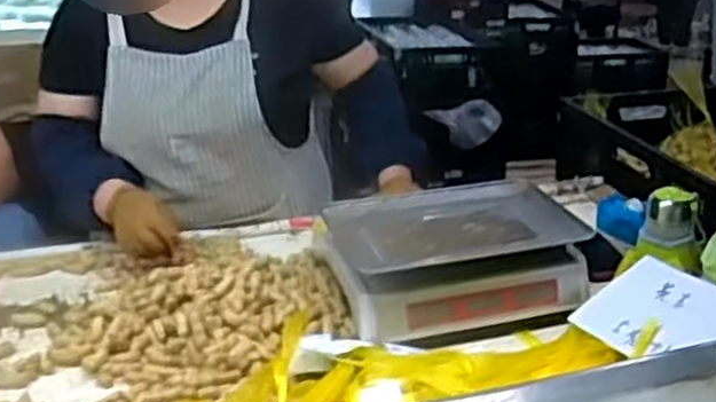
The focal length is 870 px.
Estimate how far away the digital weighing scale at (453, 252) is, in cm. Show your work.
Opposite edges: (327, 263), (594, 235)
Physical span ≈ 38.2 cm
Span in pixels = √((594 - 327)² + (263 - 235)²) = 268 px
Distance from the camera = focal length · physical span / span in pixels = 870 · 38.2 / 268 = 124.0 cm
